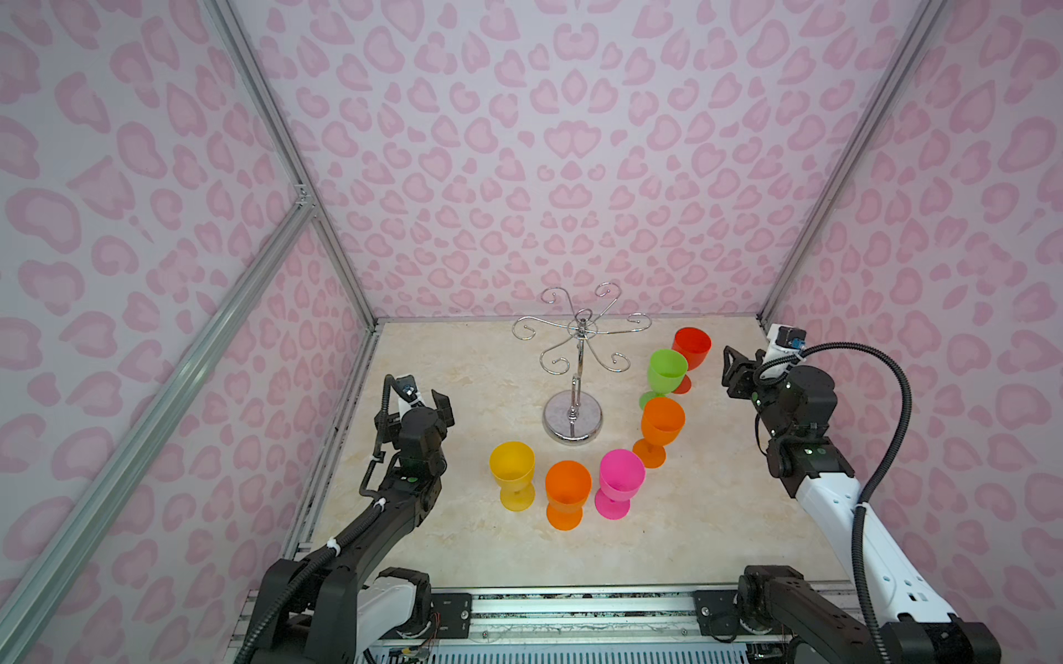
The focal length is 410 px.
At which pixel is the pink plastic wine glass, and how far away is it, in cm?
(622, 474), 78.4 cm
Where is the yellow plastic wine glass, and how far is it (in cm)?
(513, 468), 83.2 cm
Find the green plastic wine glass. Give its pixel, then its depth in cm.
(668, 368), 96.8 cm
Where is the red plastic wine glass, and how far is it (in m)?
(695, 343), 0.957 m
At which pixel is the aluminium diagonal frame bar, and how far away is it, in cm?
(302, 211), 89.9 cm
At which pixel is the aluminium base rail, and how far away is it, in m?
(617, 619), 0.754 m
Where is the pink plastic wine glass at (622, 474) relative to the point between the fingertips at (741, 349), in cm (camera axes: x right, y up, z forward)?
-22.3, -23.6, 0.6
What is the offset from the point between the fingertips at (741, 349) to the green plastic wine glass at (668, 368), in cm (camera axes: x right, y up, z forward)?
-8.1, -4.2, 19.0
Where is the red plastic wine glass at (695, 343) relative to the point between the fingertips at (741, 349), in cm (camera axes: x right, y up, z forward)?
-2.3, 1.7, 17.9
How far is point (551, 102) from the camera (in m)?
0.835
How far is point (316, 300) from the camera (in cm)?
101.1
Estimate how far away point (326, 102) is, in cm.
82.4
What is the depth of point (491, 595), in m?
0.776
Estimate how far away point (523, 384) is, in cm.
108.5
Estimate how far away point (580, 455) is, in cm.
95.9
